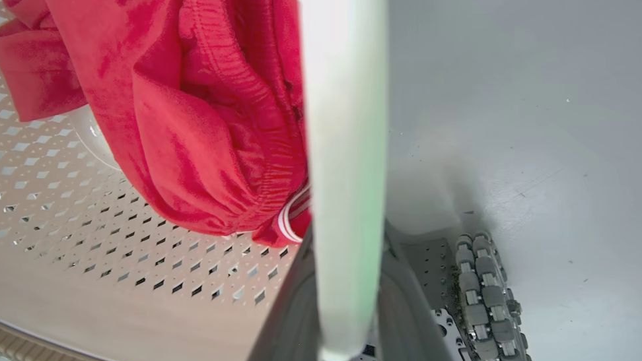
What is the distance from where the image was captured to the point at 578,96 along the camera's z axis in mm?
358

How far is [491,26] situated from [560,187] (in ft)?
0.734

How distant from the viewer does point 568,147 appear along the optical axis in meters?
0.383

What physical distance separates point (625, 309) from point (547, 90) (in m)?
0.340

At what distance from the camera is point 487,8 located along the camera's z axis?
355 millimetres

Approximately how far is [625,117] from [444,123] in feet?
0.674

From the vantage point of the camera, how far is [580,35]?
33.5cm

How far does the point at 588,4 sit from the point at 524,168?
193 mm

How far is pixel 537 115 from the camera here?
14.99 inches

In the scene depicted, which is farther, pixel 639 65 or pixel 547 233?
pixel 547 233

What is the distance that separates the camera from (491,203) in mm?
431

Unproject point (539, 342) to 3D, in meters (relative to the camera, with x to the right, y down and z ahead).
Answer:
(0.343, 0.254, 0.475)

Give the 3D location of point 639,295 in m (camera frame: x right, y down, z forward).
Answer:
(0.441, 0.160, 0.403)

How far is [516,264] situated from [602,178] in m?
0.166

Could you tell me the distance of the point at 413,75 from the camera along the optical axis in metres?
0.411

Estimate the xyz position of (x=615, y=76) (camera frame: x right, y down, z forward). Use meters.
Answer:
(0.330, -0.117, 0.339)

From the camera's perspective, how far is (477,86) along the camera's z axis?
391mm

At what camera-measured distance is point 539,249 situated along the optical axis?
0.439 m

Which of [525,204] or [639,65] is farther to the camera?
[525,204]

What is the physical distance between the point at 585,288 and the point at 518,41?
14.02 inches
